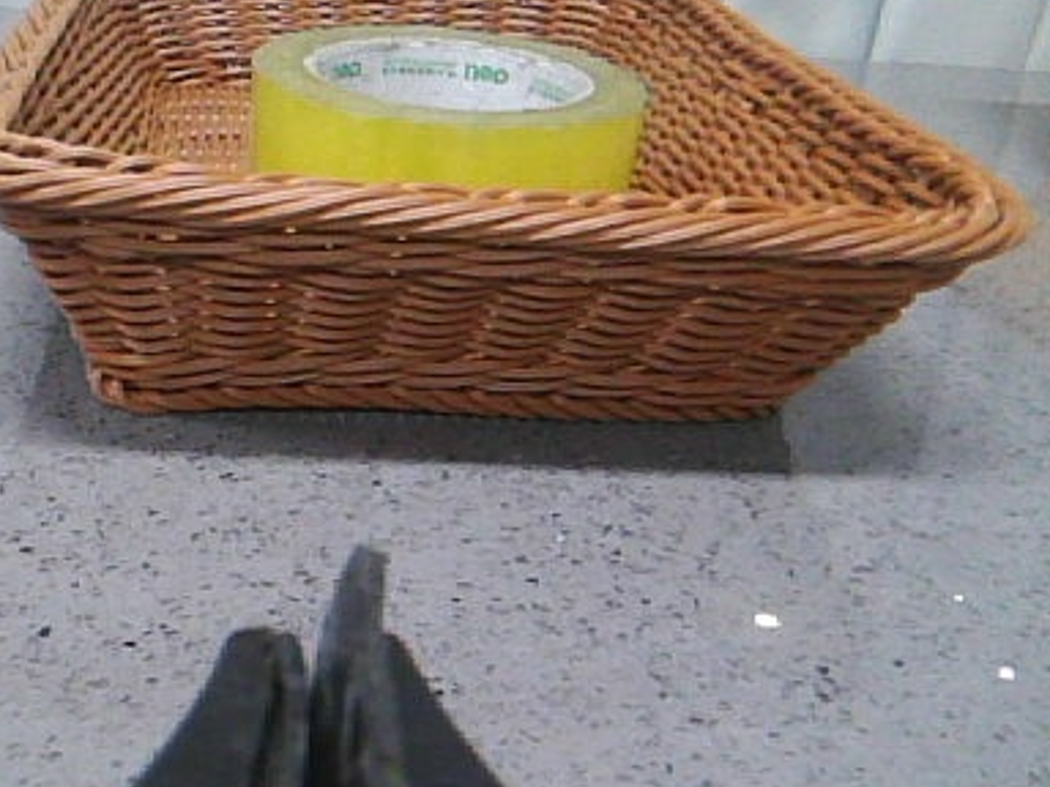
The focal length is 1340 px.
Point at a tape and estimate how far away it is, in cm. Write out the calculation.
Pixel: (375, 102)
Edge pixels: (253, 97), (641, 114)
Apparent span = sqrt((641 - 253)^2 + (114 - 97)^2) = 388 px
Real span: about 10.4 cm
Distance from the camera = focal length * real span / apparent span = 1340 * 10.4 / 388 = 35.9 cm
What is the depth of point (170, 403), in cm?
31.7
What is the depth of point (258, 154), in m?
0.373
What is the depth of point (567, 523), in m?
0.289
